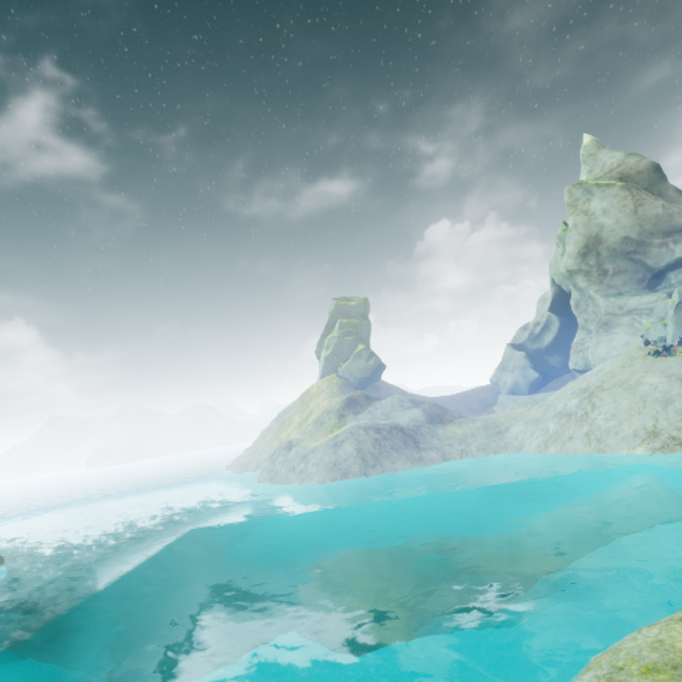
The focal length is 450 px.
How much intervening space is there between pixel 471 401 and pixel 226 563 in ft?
158

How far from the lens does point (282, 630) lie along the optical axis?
26542 millimetres

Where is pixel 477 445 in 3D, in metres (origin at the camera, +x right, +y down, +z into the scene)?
(12.53, 10.08, 42.68)

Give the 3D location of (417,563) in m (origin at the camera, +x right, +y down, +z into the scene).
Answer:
(4.61, 13.74, 26.91)

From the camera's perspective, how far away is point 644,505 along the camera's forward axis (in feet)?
88.6

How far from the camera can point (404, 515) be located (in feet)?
109

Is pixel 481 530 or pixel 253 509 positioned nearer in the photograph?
pixel 481 530

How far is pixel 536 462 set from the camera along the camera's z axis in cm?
3717

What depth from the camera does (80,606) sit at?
32.3 m

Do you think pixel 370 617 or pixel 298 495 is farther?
pixel 298 495

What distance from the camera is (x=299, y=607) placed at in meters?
27.5

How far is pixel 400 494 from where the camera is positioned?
117 feet

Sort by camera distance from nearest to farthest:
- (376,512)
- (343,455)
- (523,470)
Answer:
(376,512) < (523,470) < (343,455)

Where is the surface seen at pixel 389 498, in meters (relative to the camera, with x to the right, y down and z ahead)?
(3.72, 12.68, 35.30)

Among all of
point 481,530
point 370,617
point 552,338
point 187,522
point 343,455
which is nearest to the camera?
point 370,617

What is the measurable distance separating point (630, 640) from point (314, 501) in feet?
100

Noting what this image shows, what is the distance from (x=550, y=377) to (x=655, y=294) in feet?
71.7

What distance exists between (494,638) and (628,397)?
30141 millimetres

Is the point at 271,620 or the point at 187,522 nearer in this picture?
the point at 271,620

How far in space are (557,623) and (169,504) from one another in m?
66.0

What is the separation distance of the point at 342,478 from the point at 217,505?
2625 cm

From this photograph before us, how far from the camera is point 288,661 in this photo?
1074cm

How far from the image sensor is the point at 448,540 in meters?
30.7
